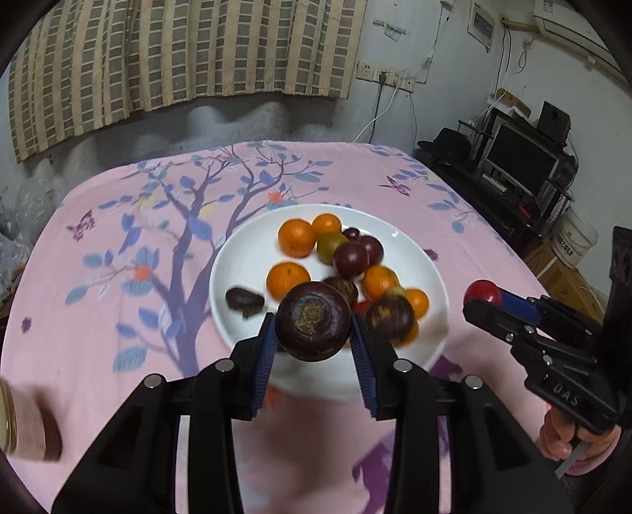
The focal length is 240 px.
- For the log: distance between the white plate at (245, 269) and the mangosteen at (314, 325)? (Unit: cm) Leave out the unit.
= 17.2
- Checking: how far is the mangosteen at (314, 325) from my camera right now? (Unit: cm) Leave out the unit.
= 10.8
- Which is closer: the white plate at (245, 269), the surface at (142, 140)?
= white plate at (245, 269)
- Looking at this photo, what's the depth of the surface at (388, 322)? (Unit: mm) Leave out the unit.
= 187
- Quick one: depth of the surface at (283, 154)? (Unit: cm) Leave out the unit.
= 48.7
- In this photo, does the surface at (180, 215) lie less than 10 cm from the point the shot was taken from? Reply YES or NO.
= NO
